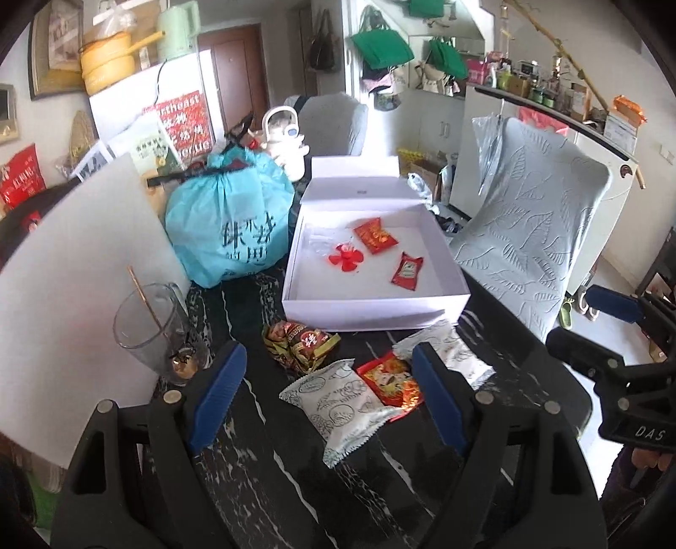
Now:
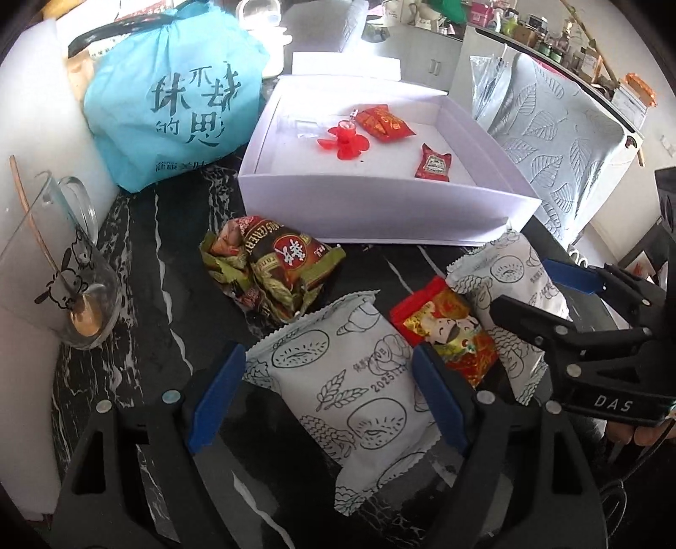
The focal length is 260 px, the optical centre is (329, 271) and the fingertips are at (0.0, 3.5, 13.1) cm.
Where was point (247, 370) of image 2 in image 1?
[287, 395]
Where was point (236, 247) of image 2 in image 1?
[282, 337]
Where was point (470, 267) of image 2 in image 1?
[409, 344]
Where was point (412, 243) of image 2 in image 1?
[383, 330]
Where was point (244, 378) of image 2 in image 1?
[285, 398]
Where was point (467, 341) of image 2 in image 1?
[398, 384]
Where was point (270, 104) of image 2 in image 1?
[296, 235]
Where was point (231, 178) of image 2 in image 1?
[273, 285]
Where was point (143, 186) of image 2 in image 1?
[213, 285]
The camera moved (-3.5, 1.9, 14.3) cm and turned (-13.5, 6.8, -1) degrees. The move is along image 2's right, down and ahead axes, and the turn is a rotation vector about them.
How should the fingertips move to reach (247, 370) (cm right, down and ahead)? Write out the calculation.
Same point in image 1: (287, 395)
Lens distortion: too large to triangulate
Estimated depth ≈ 11.7 cm
Right of the camera ≈ -4.0 cm
Down from the camera ≈ 4.9 cm
From the fingertips = (right, down, depth) − fingertips = (-4.0, 4.9, 11.7) − (0.0, 3.5, 13.1) = (-4.0, 1.4, -1.4) cm
Would closing now pinch that exact spot? maybe
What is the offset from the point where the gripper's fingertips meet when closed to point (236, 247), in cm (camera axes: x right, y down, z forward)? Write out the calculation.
Same point in image 1: (282, 337)
Lens distortion: too large to triangulate
Estimated depth ≈ 12.8 cm
Right of the camera ≈ -4.8 cm
Down from the camera ≈ -1.2 cm
From the fingertips = (right, down, depth) − fingertips = (-4.8, -1.2, 12.8) − (0.0, 3.5, 13.1) = (-4.8, -4.7, -0.3) cm
Would closing now pinch that exact spot? no
